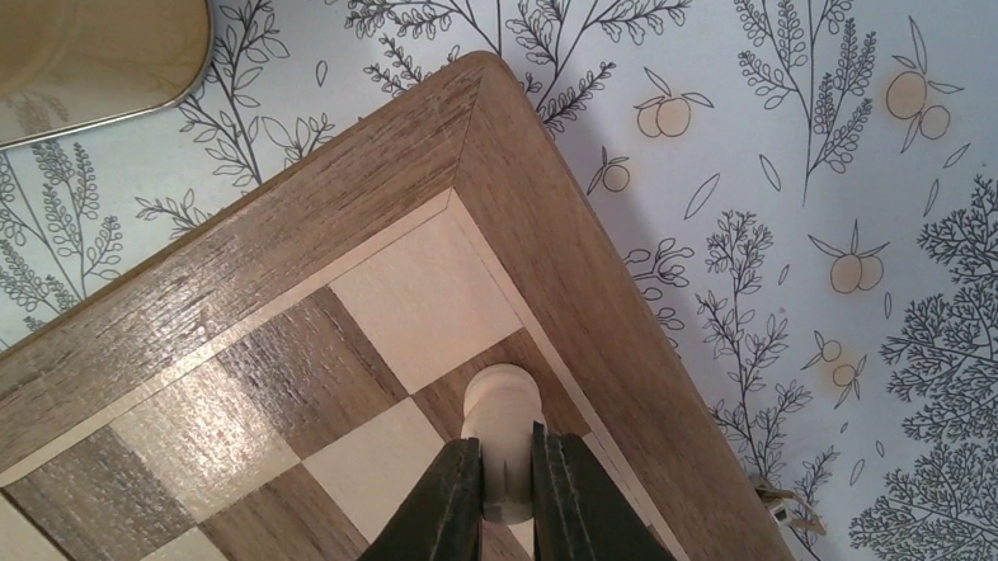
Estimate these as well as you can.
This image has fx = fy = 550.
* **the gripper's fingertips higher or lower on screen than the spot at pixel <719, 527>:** higher
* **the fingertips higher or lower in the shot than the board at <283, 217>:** lower
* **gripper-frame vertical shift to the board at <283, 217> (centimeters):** up 3.4
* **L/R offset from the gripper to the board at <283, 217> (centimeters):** left 4.8
